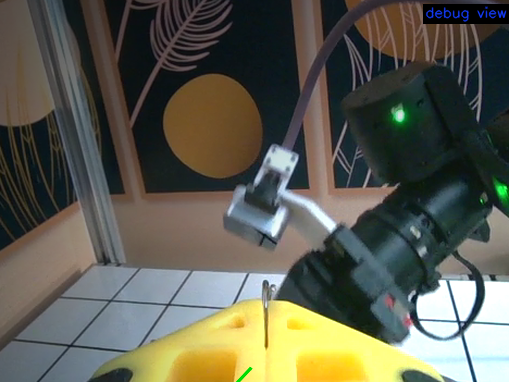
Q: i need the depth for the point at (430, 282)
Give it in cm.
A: 27.4
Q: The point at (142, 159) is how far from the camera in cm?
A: 78.4
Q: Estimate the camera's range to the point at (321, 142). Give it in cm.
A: 68.9
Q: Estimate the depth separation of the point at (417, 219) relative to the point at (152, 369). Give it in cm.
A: 20.5
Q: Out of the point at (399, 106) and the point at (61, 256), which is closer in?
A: point at (399, 106)
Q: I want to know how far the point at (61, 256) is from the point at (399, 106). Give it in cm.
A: 68.5
